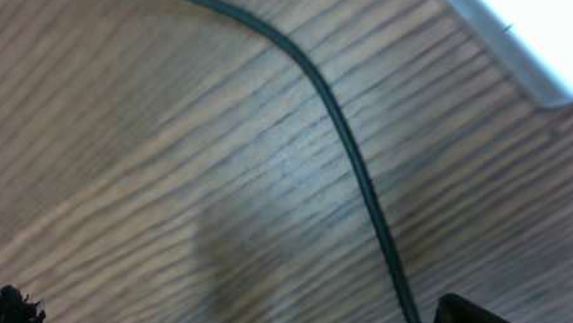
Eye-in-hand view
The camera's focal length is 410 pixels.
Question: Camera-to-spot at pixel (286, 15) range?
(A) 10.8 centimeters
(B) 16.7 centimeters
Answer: B

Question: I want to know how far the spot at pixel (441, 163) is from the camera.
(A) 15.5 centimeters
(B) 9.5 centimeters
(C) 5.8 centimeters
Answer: A

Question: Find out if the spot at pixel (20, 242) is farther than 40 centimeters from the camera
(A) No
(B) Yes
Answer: A

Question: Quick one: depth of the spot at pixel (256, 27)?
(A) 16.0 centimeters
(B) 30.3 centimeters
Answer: A

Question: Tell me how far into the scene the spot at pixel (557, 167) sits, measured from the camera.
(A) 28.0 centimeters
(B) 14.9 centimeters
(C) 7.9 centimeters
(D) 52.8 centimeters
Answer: B

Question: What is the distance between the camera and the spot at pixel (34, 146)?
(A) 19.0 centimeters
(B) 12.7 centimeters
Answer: A

